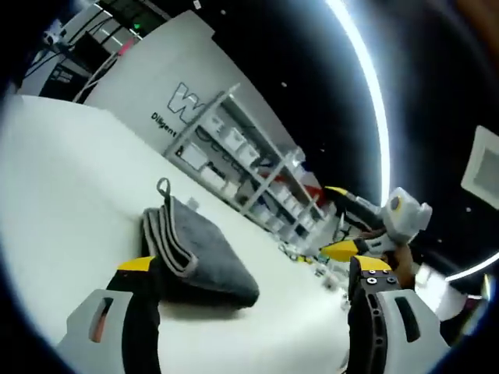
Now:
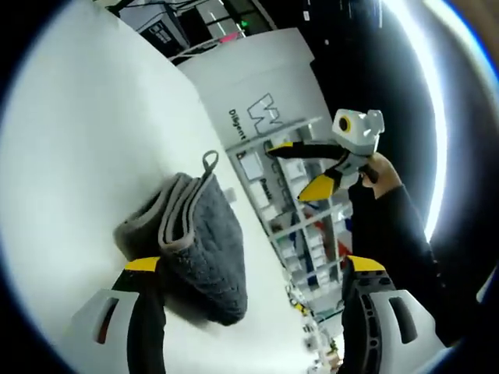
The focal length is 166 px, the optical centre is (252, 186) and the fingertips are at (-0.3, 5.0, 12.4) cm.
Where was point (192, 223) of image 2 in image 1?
[185, 247]
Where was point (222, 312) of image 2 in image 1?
[241, 297]
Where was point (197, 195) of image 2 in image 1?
[172, 223]
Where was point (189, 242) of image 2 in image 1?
[195, 262]
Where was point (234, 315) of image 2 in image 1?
[252, 295]
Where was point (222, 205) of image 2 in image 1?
[192, 217]
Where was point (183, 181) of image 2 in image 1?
[154, 216]
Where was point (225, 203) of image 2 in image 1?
[193, 214]
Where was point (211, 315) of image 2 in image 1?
[232, 304]
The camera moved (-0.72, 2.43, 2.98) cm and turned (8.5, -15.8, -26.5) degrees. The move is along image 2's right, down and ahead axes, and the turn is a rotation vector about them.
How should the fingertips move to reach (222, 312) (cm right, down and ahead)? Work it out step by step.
In image 1: (241, 297)
Lens distortion: too large to triangulate
Estimated depth ≈ 14.0 cm
Right of the camera ≈ -3.2 cm
Down from the camera ≈ 13.6 cm
From the fingertips = (right, down, depth) - fingertips = (-3.2, 13.6, 14.0) - (-0.3, 5.0, 12.4) = (-2.9, 8.6, 1.6) cm
Between the fingers? no
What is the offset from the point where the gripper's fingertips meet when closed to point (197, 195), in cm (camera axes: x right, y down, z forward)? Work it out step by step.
In image 1: (172, 223)
Lens distortion: too large to triangulate
Estimated depth ≈ 18.4 cm
Right of the camera ≈ -6.3 cm
Down from the camera ≈ 1.1 cm
From the fingertips = (right, down, depth) - fingertips = (-6.3, 1.1, 18.4) - (-0.3, 5.0, 12.4) = (-6.0, -3.9, 6.0) cm
Between the fingers? no
